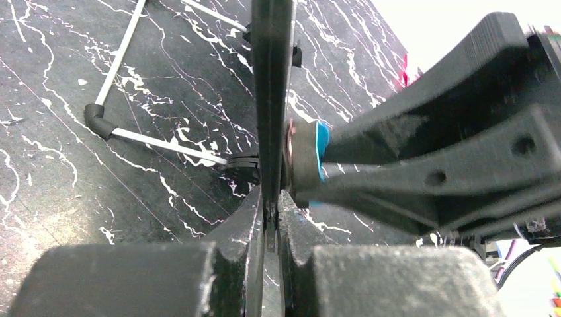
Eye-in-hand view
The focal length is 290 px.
[INFO] the spot at pixel 341,181 camera depth: 0.150 m
[INFO] Euclidean distance the spot at pixel 422,46 to the spot at pixel 528,164: 0.620 m
[INFO] the spot at pixel 343,238 to the spot at pixel 104,176 dist: 0.220 m
[INFO] the spot at pixel 21,245–the spot at pixel 227,96 distance: 0.182 m
[INFO] closer: the spot at pixel 422,46 or the spot at pixel 227,96: The spot at pixel 227,96
[INFO] depth at the spot at pixel 528,164: 0.091 m
